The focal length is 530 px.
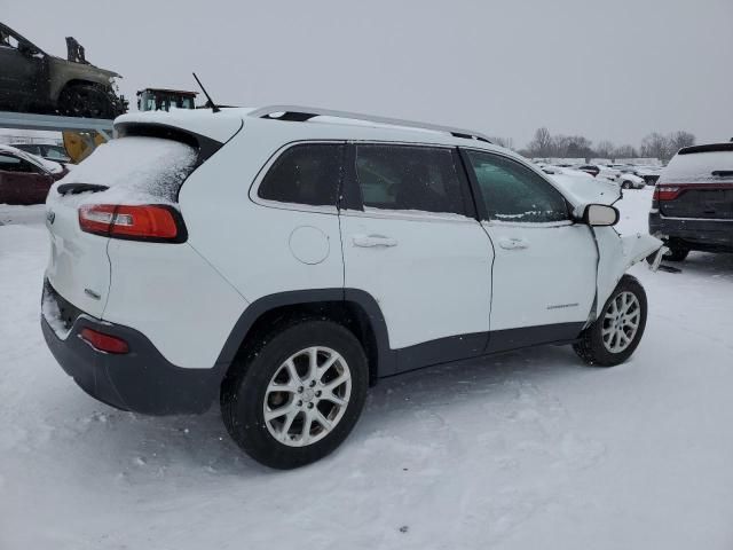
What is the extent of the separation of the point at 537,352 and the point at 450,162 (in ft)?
6.77

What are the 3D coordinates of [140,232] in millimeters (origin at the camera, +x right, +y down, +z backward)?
(-929, -176, -2166)

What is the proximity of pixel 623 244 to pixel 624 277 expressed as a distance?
27 centimetres

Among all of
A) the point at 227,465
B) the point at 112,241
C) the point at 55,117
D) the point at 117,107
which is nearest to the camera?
the point at 112,241

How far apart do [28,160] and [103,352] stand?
11.5 m

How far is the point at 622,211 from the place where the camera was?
52.2ft

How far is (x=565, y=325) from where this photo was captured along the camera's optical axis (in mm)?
3652

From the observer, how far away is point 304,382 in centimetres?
257

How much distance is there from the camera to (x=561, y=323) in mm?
3619

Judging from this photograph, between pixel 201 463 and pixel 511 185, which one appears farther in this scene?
pixel 511 185

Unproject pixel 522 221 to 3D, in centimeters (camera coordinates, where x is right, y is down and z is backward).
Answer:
(101, -34, -340)

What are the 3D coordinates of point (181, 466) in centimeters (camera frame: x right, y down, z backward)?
(-94, 97, -267)

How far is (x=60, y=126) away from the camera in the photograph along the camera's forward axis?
32.5 feet

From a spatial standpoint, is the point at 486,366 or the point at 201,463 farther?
the point at 486,366

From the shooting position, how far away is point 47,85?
10.1 m

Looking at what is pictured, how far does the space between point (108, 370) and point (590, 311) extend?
3096mm

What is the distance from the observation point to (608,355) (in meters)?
4.04

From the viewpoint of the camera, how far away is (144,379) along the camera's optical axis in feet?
7.38

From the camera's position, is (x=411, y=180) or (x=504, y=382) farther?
(x=504, y=382)

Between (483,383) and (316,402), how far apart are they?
1544mm

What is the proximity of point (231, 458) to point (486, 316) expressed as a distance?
1.64 m

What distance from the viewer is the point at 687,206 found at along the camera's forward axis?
7.01 meters

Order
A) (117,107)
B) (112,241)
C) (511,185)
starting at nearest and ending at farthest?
(112,241) → (511,185) → (117,107)
